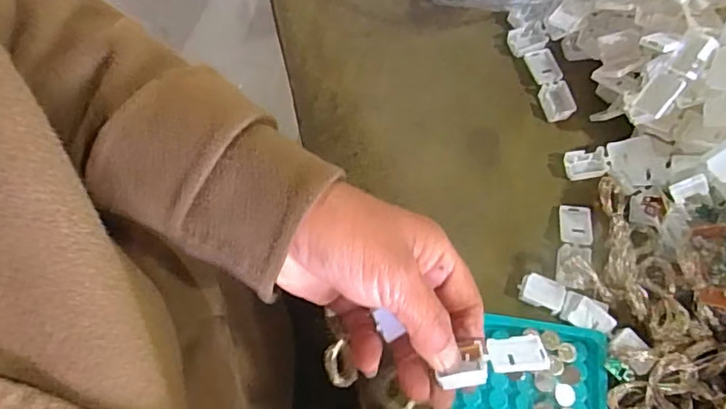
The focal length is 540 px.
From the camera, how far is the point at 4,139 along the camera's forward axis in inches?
6.54

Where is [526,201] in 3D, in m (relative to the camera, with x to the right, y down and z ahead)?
(0.110, -0.002, 0.363)

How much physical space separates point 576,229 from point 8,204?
1.012 feet

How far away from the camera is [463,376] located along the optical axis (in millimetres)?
262

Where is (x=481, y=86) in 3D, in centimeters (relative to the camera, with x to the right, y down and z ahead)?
(8.6, -8.5, 39.0)

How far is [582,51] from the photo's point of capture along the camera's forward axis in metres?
0.392

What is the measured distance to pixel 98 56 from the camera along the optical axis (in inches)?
10.35

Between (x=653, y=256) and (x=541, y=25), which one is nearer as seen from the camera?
(x=653, y=256)

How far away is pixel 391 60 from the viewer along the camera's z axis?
0.399 m

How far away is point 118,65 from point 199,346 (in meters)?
0.184

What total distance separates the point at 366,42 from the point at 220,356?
0.250 meters

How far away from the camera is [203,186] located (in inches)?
9.93

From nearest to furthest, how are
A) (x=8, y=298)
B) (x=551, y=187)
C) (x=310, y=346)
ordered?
(x=8, y=298) → (x=551, y=187) → (x=310, y=346)

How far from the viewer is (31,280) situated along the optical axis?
0.582ft

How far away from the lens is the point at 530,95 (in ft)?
1.274

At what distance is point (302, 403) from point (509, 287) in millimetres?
286

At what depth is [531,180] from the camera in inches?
14.50

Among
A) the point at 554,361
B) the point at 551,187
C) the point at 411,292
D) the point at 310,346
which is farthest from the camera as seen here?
the point at 310,346

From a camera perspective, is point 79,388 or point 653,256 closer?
point 79,388

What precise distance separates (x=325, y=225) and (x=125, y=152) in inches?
3.84

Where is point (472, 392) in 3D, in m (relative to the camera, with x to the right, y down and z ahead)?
(0.064, 0.110, 0.316)

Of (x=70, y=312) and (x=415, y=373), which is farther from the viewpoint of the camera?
(x=415, y=373)

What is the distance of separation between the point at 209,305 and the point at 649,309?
0.281 m
